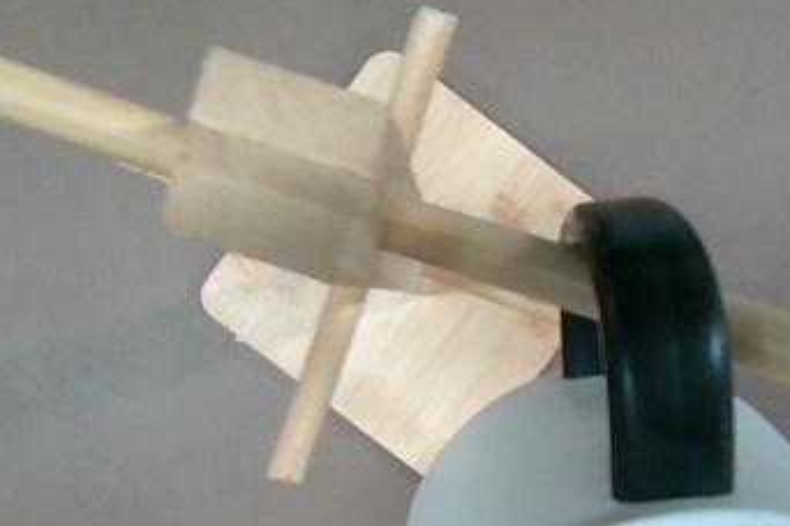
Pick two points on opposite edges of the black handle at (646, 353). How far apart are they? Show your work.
Real size ≈ 4.3 cm
Opposite edges: (638, 198), (654, 498)
Size in the image = √((654 − 638)² + (498 − 198)²) = 300 px
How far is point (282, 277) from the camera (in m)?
0.443
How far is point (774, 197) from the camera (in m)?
0.450
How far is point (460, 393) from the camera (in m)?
0.446
